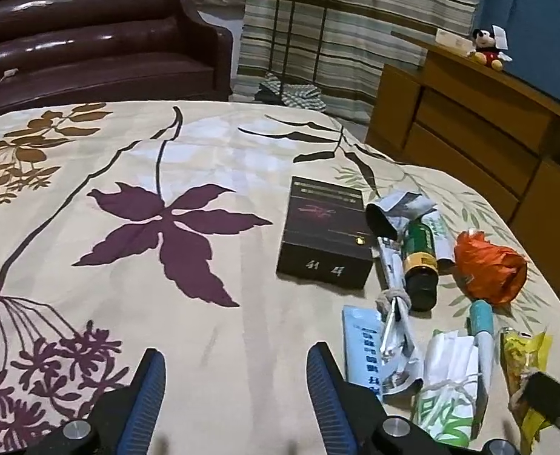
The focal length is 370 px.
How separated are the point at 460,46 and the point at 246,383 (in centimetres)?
179.8

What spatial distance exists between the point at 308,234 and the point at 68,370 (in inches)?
5.87

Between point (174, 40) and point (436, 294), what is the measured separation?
2141 millimetres

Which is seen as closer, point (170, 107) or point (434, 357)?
point (434, 357)

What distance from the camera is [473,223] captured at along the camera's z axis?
32.1 centimetres

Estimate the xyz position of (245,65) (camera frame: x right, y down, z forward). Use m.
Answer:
(-0.202, -1.062, 2.267)

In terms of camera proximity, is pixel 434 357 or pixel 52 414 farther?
pixel 434 357

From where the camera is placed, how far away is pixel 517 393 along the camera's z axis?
158mm

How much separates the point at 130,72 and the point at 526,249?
1847 mm

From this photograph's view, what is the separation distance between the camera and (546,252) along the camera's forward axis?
3.617 feet

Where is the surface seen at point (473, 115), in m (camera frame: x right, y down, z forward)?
(0.805, -0.474, 1.341)

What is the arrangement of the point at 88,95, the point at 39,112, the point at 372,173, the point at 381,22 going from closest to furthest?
the point at 372,173 → the point at 39,112 → the point at 88,95 → the point at 381,22

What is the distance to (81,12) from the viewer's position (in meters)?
1.584

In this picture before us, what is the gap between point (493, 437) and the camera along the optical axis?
5.82 inches

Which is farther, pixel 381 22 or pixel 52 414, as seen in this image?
pixel 381 22

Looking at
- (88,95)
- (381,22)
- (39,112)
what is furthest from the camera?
(381,22)

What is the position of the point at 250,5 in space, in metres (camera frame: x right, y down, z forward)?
(-0.147, -1.431, 2.074)

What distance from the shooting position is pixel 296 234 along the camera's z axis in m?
0.216

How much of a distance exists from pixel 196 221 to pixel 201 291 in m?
0.063

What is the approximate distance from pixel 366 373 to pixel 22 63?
6.676 feet

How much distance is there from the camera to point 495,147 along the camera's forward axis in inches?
50.00

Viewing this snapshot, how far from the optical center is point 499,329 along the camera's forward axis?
214 mm

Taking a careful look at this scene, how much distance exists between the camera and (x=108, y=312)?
171 millimetres
